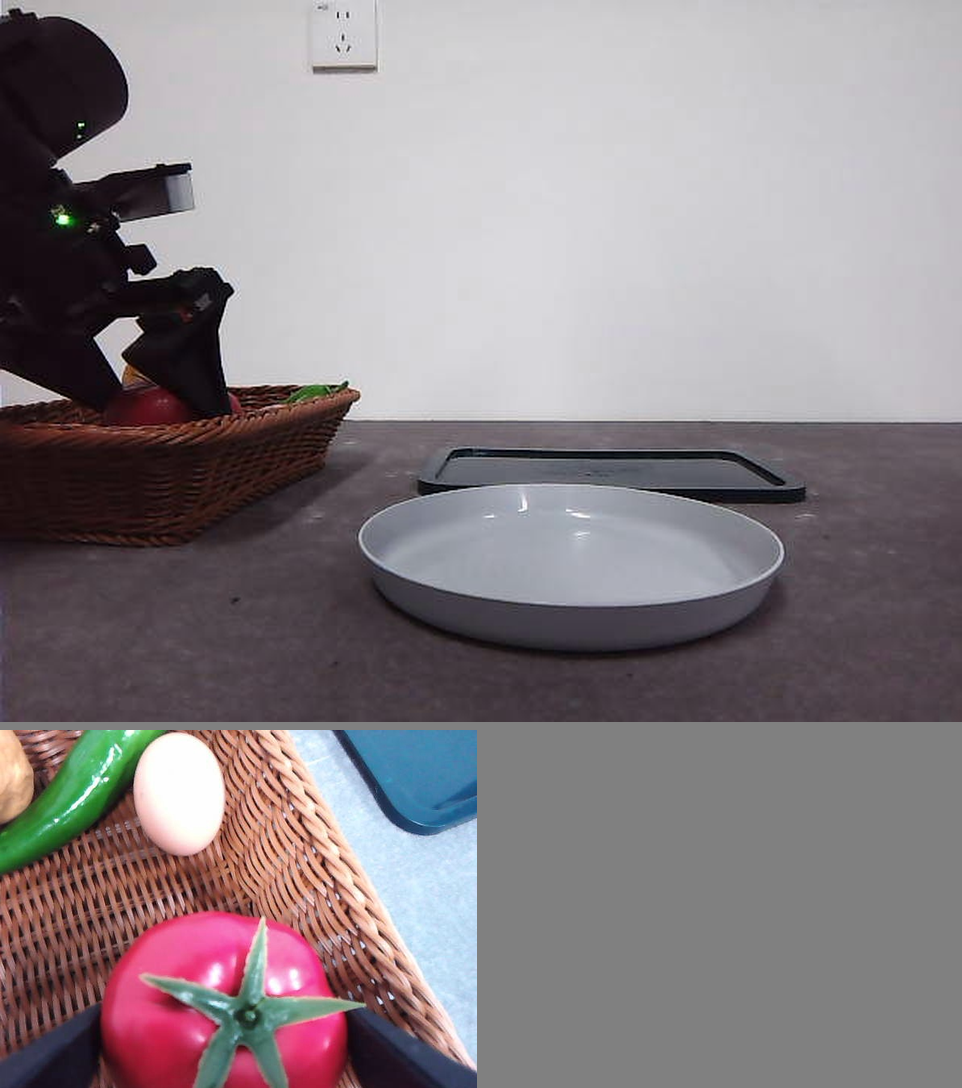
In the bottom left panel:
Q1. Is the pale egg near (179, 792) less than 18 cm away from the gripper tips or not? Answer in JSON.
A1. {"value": true}

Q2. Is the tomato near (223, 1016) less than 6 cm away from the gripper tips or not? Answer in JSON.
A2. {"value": true}

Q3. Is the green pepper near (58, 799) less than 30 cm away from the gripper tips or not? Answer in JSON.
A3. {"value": true}

